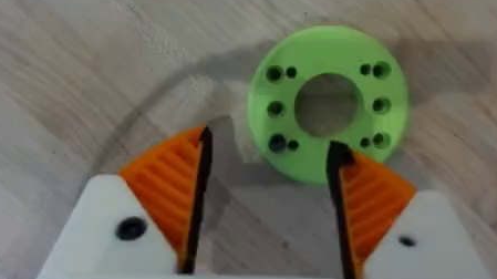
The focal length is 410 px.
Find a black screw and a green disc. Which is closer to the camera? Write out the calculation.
Black screw: pixel (132, 227), depth ≈ 14.8 cm
Green disc: pixel (327, 49), depth ≈ 21.5 cm
Comparison: 14.8 < 21.5
Closer to the camera: black screw
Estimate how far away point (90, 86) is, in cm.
23.7
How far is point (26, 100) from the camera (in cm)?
23.8
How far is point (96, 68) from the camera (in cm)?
23.6
